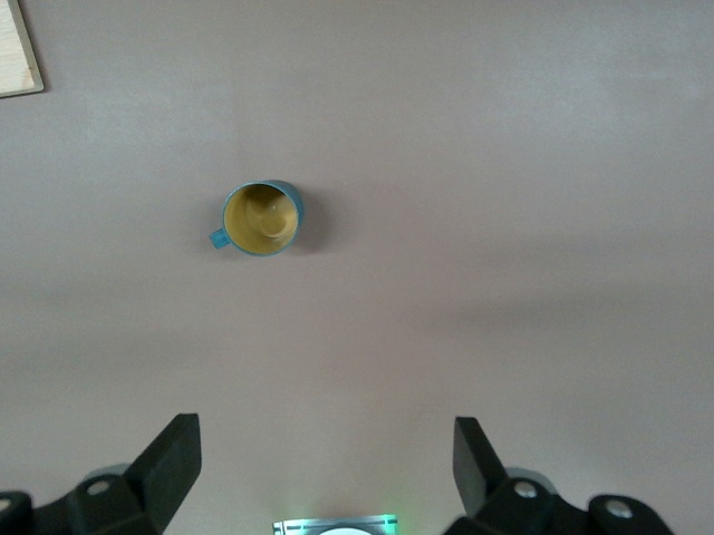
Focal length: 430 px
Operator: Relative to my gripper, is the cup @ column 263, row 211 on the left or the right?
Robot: Left
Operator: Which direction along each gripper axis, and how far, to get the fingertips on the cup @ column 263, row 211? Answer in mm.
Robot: Left: 109 millimeters, up: 88 millimeters, forward: 407 millimeters
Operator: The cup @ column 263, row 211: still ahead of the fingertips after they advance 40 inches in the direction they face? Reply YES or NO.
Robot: NO
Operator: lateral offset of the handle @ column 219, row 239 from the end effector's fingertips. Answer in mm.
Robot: Left: 146 millimeters
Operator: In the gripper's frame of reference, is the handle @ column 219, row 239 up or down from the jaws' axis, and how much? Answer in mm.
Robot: Up: 56 millimeters
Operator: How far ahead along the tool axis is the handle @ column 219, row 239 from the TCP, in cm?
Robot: 33.7 centimeters
